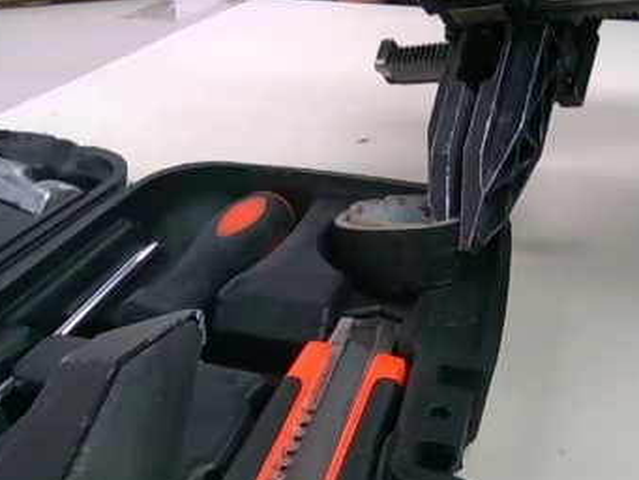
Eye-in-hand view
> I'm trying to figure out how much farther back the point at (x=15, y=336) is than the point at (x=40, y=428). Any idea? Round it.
13 centimeters
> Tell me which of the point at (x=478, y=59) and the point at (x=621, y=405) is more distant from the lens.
The point at (x=478, y=59)
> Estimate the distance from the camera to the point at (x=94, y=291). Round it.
23 centimeters
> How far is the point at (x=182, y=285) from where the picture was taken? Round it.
22 centimeters
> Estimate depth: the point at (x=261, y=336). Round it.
21 centimeters
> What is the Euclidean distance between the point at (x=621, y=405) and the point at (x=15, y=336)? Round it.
17 centimeters
